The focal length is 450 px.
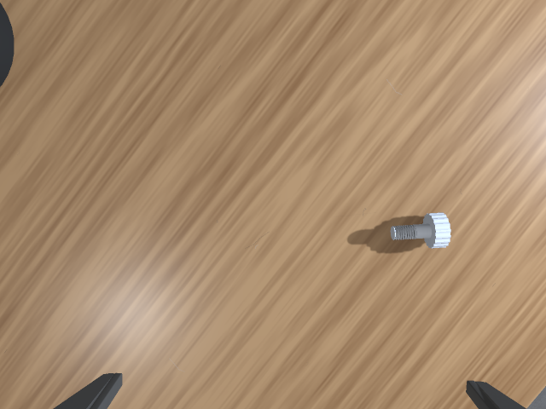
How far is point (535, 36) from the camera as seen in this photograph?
1.008 ft

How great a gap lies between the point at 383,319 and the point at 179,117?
20.3 centimetres

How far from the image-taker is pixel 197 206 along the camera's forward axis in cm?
31.0

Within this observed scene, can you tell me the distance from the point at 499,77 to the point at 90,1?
11.02 inches

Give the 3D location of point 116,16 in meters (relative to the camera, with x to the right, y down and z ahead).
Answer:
(-0.103, -0.124, 0.295)

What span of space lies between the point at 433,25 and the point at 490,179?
11.4 cm

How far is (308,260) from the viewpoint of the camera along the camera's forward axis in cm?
31.7

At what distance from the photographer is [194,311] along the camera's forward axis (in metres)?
0.318

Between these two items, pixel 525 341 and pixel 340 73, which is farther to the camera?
pixel 525 341

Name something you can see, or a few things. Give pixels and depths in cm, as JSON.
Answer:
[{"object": "bolt", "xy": [426, 230], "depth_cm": 30.1}]

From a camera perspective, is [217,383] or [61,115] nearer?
[61,115]

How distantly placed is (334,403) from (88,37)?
1.010 feet

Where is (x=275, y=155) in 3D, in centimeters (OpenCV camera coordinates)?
(0.2, -3.4, 30.9)

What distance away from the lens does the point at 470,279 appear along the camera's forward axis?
323 mm

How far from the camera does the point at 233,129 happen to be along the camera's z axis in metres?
0.306

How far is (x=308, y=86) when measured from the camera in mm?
305

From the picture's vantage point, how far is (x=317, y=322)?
32.2cm
